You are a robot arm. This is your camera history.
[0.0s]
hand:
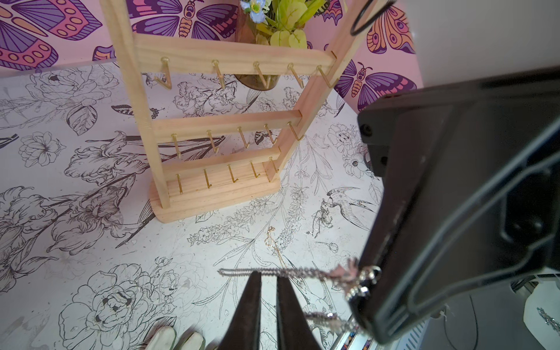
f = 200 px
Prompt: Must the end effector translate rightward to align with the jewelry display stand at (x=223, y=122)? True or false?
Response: false

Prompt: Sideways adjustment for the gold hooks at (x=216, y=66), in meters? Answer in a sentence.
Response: It comes to 0.048 m left.

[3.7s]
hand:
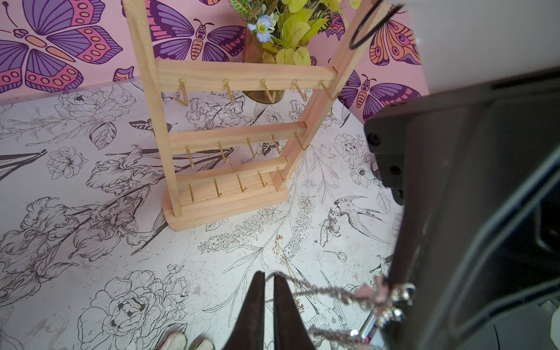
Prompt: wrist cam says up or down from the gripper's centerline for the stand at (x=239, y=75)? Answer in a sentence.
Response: Camera frame says up.

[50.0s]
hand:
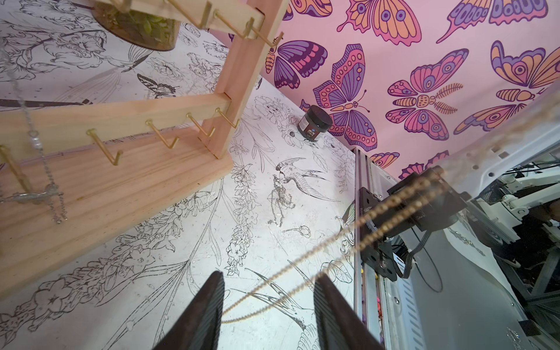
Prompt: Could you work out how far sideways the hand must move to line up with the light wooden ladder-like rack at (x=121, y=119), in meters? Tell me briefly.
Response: From here, 0.112 m left.

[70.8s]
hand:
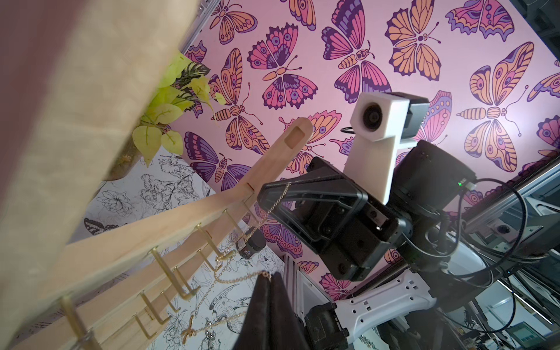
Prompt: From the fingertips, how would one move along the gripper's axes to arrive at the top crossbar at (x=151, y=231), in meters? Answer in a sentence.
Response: Move 0.066 m left, 0.012 m up and 0.021 m forward.

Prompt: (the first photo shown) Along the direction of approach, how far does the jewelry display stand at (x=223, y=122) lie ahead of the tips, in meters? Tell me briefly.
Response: Roughly 0.185 m ahead of the tips.

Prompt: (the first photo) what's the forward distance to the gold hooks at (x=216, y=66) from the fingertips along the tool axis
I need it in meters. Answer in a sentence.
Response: The gold hooks at (x=216, y=66) are 0.132 m ahead.

